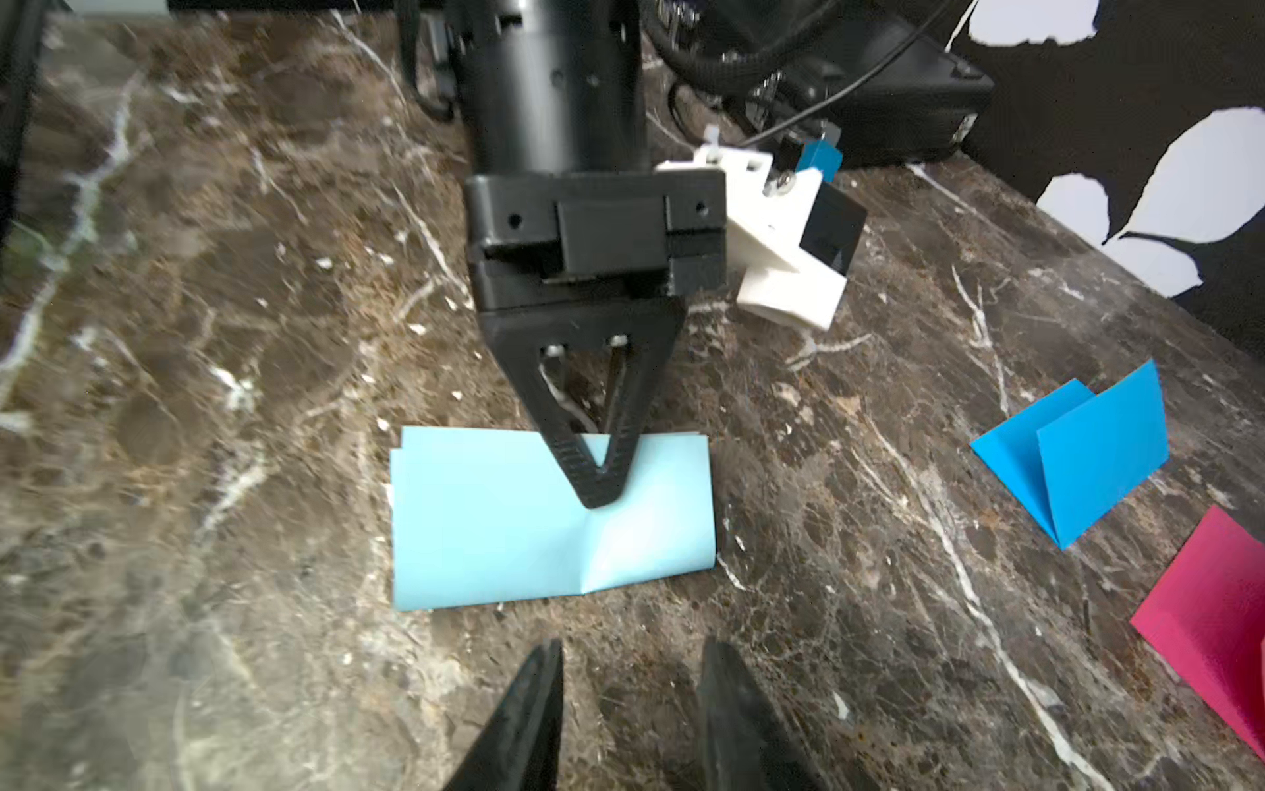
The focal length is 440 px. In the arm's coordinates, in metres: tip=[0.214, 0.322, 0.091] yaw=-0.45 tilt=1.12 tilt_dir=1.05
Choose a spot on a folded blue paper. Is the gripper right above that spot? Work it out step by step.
Folded blue paper: pixel (1082, 453)
Going straight down, the gripper lands at: (598, 701)
Error right in the image ≈ 0.242 m
Error up in the image ≈ 0.104 m
Image right, in the arm's axes = (cos(yaw), sin(yaw)) = (cos(-0.45), sin(-0.45)) = (0.900, -0.435)
Image up, in the arm's axes = (-sin(yaw), cos(yaw)) = (0.435, 0.900)
Move = error right × image right + error up × image up = 0.242 × (0.900, -0.435) + 0.104 × (0.435, 0.900) = (0.263, -0.012) m
New position = tip + move = (0.214, 0.322) + (0.263, -0.012) = (0.477, 0.310) m
Length of the move = √(0.263² + (-0.012)²) = 0.263 m
Lined up (within 0.02 m)? 0.263 ≥ 0.02, so no
